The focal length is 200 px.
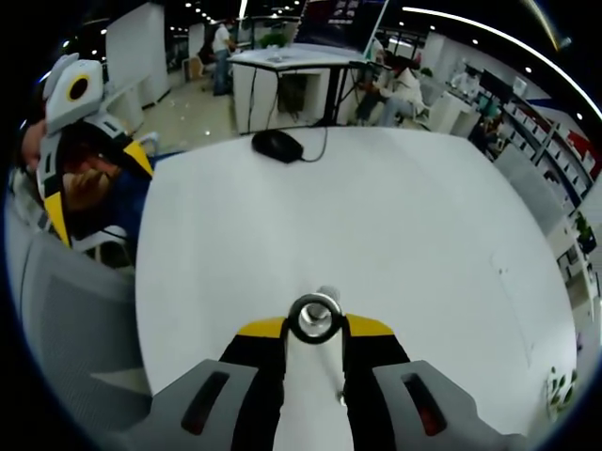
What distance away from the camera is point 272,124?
1887 mm

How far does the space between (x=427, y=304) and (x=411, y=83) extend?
6.651 feet

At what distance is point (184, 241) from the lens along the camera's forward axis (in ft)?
0.782

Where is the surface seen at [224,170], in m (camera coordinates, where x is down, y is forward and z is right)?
(-0.104, 0.326, -0.150)

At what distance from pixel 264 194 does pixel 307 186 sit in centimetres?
6.9

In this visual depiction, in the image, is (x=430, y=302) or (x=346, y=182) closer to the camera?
(x=430, y=302)

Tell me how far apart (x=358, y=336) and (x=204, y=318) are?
184mm

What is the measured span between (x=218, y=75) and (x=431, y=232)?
349.0cm

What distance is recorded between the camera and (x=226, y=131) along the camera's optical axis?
6.068 feet

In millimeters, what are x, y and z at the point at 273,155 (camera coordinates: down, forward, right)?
(-134, 345, -64)

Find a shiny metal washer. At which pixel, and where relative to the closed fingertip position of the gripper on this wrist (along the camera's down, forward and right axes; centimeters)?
(314,318), offset (2.9, 6.1, 0.3)

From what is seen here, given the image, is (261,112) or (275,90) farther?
(261,112)

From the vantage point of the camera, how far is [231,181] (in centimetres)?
31.0

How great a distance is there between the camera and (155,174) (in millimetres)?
312

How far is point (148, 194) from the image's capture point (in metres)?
0.282

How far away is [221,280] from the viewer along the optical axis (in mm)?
215

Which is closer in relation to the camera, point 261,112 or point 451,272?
point 451,272

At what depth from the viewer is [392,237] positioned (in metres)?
0.274
